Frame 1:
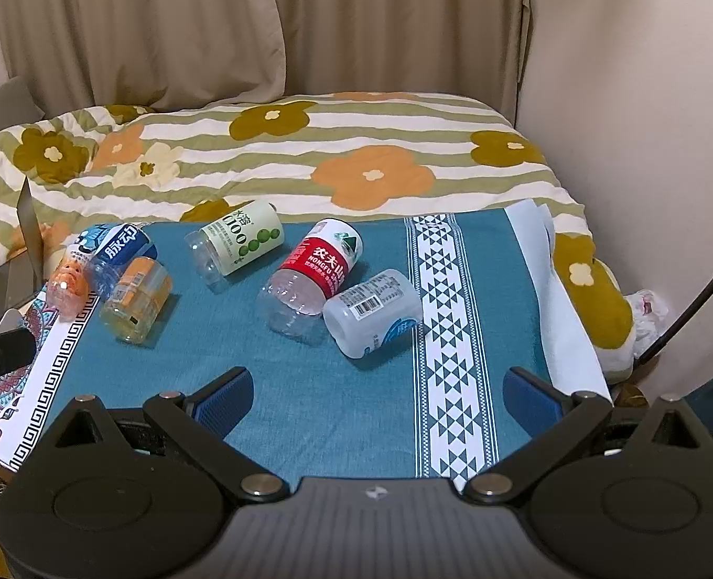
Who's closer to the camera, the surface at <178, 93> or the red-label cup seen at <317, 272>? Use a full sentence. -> Of the surface at <178, 93> and the red-label cup seen at <317, 272>, the shallower in depth is the red-label cup seen at <317, 272>.
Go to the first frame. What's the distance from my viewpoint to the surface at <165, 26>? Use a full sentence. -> The scene depth at the surface at <165, 26> is 1089 mm.
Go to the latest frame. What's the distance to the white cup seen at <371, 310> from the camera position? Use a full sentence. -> The distance between the camera and the white cup seen at <371, 310> comes out to 329 mm.
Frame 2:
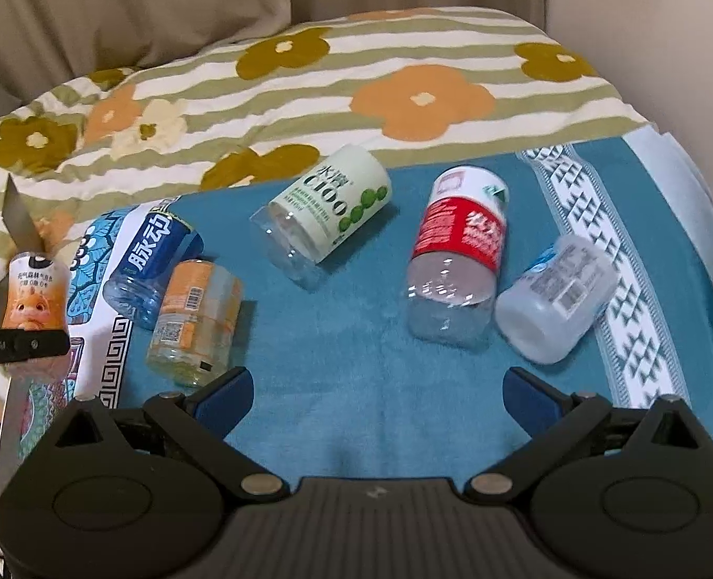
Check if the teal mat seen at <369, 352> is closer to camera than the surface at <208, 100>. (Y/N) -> Y
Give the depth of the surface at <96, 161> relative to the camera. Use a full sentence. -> The surface at <96, 161> sits 803 mm from the camera.
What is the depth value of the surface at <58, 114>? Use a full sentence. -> The surface at <58, 114> lies at roughly 939 mm from the camera.
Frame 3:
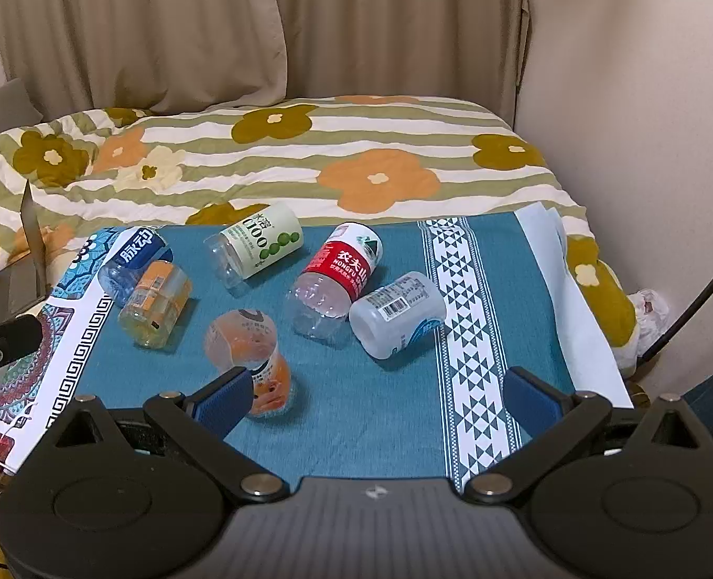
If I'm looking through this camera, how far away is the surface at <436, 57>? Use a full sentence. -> Relative to the camera, the surface at <436, 57> sits at a depth of 1285 mm.
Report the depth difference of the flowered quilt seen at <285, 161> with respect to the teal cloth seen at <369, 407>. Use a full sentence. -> The front-to-back separation from the teal cloth seen at <369, 407> back to the flowered quilt seen at <285, 161> is 640 mm.
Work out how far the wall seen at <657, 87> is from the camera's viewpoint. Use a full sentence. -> The wall seen at <657, 87> lies at roughly 577 mm from the camera.
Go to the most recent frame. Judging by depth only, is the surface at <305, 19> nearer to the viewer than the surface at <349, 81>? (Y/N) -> Y
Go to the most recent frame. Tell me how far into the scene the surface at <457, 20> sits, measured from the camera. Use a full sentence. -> Relative to the camera, the surface at <457, 20> sits at a depth of 1176 mm.
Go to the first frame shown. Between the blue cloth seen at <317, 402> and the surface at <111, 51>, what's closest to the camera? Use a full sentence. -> Checking the blue cloth seen at <317, 402> against the surface at <111, 51>, the one with less depth is the blue cloth seen at <317, 402>.
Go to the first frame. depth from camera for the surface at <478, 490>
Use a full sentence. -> Measured from the camera, the surface at <478, 490> is 55 mm away.
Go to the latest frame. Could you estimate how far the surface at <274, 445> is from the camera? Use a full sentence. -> The estimated depth of the surface at <274, 445> from the camera is 311 mm.
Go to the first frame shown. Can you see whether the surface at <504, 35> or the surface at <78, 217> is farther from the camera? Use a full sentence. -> Comparing the surface at <504, 35> with the surface at <78, 217>, the object at greater depth is the surface at <504, 35>.
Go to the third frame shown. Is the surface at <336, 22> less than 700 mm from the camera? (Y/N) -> N
